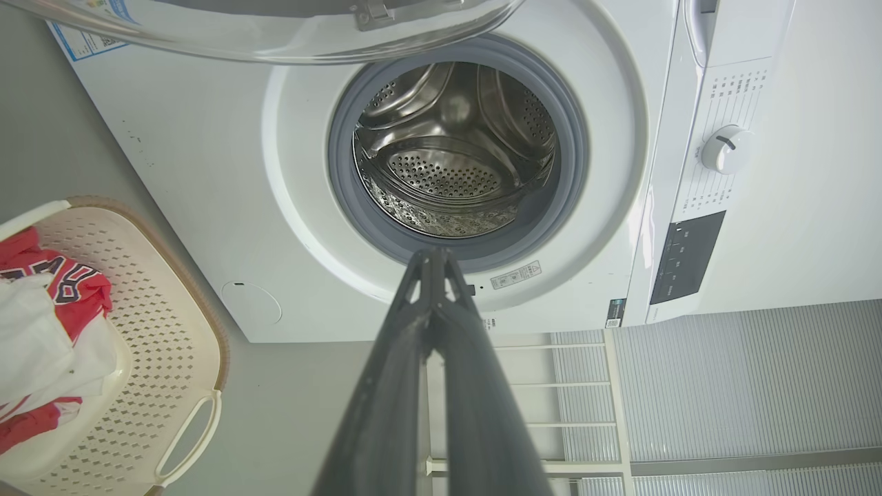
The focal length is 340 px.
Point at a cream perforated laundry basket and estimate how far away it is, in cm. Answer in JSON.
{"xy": [102, 455], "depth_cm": 36.9}
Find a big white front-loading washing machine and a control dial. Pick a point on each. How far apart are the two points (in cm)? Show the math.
Big white front-loading washing machine: pixel (641, 73), depth ~ 36.3 cm
Control dial: pixel (727, 147), depth ~ 39.5 cm
Gap in the image plane ~ 14.4 cm
Depth gap = 39.5 - 36.3 = 3.2 cm
Distance = sqrt(gap in the image plane**2 + depth gap**2) = sqrt(14.4**2 + 3.2**2) = 14.8 cm
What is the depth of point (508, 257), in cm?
52.9
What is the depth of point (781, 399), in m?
1.49
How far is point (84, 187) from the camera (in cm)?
42.5
